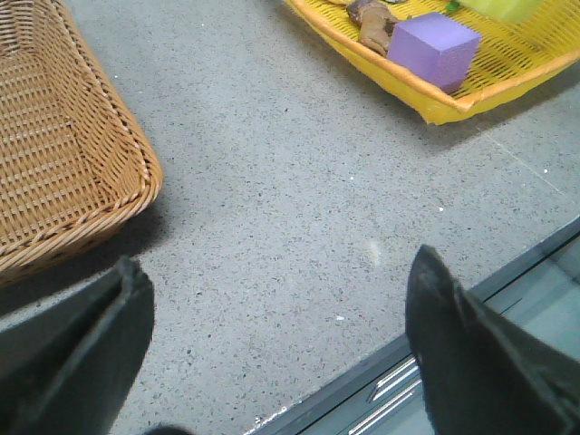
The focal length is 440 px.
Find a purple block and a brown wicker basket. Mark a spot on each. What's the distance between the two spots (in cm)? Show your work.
Purple block: at (433, 45), depth ≈ 40.4 cm
Brown wicker basket: at (82, 169), depth ≈ 37.1 cm
Difference in the image plane ≈ 32.3 cm
Depth difference = 40.4 − 37.1 = 3.3 cm
Total distance = √(difference in the image plane² + depth difference²) = √(32.3² + 3.3²) = 32.5 cm
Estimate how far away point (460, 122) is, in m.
0.45
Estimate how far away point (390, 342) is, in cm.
30.4
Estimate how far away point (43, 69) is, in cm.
45.5
